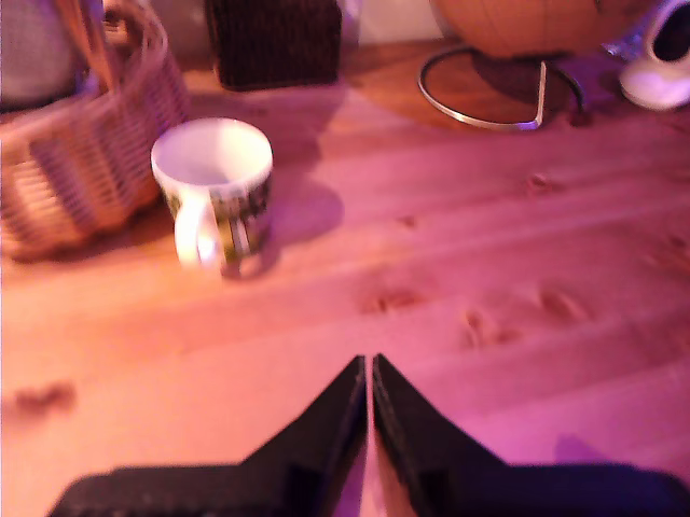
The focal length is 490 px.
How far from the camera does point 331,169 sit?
0.470m

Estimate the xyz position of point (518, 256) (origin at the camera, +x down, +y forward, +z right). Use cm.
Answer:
(-0.2, 40.7, 14.4)

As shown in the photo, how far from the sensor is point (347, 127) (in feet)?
1.705

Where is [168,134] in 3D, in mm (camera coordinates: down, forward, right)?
(-91, 356, -126)

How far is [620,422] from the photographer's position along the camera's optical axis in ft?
1.029

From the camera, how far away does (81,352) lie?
0.323 metres

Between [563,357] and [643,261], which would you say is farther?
[643,261]

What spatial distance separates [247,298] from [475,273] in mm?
180

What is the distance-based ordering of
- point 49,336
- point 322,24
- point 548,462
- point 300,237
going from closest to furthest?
point 548,462 < point 49,336 < point 300,237 < point 322,24

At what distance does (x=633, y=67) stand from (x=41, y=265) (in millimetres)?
648

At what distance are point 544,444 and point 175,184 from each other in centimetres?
28.2

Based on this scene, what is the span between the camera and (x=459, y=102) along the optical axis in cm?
56.3

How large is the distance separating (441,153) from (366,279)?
18.8 centimetres

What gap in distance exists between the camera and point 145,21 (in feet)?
1.222

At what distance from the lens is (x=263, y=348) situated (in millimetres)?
334

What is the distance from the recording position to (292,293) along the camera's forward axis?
367mm

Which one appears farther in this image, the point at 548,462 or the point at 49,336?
the point at 49,336

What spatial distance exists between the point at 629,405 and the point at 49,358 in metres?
0.379

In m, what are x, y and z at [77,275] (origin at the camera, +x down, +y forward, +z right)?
(0.012, 0.366, -0.198)

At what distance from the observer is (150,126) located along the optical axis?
0.359 meters

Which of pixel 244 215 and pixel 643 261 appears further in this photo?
pixel 643 261

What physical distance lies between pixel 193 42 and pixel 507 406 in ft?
1.723

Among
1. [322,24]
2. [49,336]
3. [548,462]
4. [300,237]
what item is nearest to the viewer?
[548,462]
